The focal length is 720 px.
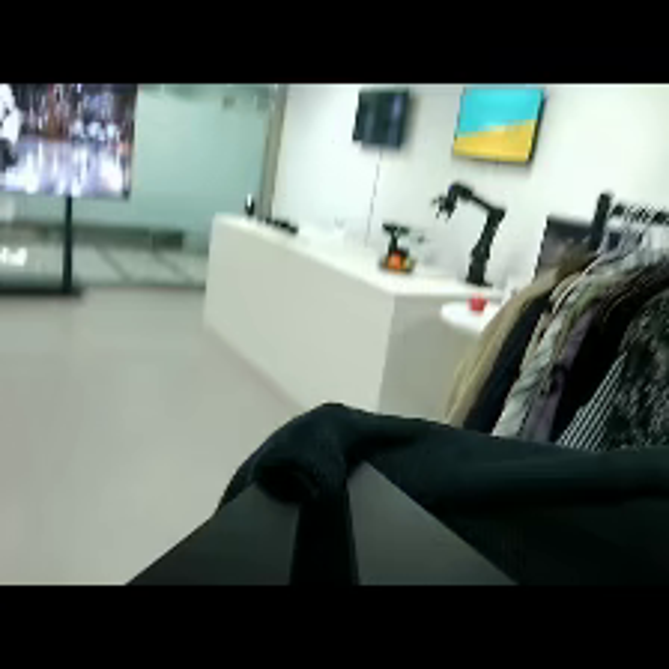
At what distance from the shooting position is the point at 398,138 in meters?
4.401
